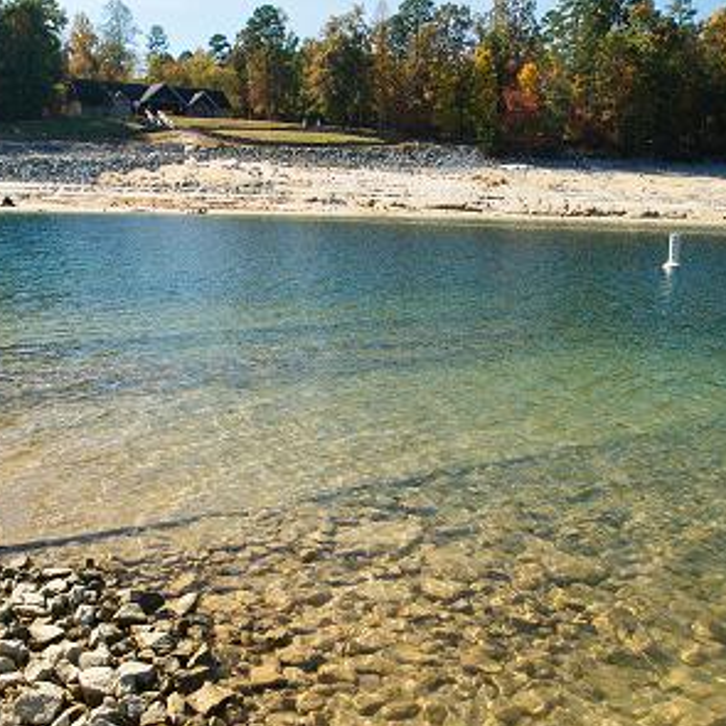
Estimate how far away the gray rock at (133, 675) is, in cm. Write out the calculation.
Opposite edges: (117, 677), (156, 677)
Real size ≈ 31.0 cm
Size in pixels = 156 − 117 = 39 px
Focal length ≈ 890 px
Distance from the camera = focal length × real size / size in pixels = 890 × 31.0 / 39 = 707.4 cm
